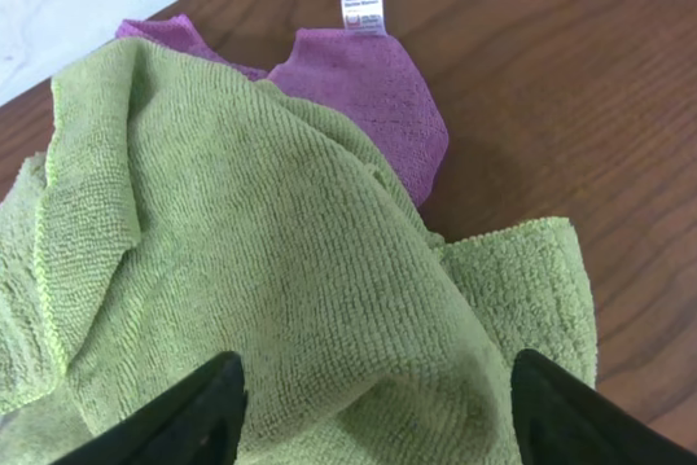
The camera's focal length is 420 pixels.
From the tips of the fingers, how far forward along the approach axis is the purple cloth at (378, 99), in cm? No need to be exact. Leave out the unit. 14
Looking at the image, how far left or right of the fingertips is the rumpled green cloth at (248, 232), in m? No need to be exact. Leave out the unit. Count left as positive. 0.04
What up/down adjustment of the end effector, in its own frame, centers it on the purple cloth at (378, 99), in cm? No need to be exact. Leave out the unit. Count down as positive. -4
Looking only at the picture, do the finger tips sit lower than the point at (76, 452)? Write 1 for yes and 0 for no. 0
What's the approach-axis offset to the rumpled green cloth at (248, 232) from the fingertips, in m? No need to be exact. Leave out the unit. 0.04
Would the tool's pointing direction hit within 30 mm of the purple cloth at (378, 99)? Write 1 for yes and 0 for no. 0
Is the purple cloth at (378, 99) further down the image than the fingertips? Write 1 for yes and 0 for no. 0
